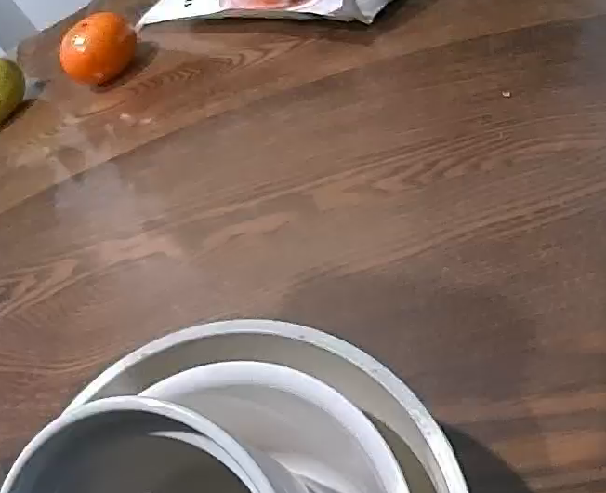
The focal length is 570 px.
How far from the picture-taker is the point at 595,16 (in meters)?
0.288

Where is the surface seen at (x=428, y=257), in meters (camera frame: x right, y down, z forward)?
(0.050, 0.003, 0.226)

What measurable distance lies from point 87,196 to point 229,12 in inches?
6.39

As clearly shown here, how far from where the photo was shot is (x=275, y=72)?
345mm

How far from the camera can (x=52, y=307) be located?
291mm

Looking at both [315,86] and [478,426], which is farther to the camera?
[315,86]

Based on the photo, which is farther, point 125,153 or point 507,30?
point 125,153

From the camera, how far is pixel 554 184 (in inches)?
8.91

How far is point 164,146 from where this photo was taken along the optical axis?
0.339 metres

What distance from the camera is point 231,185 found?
11.51 inches

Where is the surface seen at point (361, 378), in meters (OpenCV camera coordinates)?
(0.015, 0.033, 0.140)

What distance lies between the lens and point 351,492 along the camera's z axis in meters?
0.139

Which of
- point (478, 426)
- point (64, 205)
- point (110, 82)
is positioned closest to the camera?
point (478, 426)

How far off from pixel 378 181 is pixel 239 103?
0.119 meters

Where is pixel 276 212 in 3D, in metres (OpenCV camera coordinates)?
(-0.012, -0.016, 0.269)

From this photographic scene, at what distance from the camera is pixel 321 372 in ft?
0.485

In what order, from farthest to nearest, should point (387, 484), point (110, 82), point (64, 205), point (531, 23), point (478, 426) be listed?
point (110, 82)
point (64, 205)
point (531, 23)
point (478, 426)
point (387, 484)

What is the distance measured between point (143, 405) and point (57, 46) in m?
0.540

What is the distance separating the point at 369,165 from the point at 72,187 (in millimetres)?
199

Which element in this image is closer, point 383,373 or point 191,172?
point 383,373

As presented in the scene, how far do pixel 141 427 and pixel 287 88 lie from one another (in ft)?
0.802

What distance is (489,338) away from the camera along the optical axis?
0.196 meters

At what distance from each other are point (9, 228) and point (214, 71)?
0.174 metres
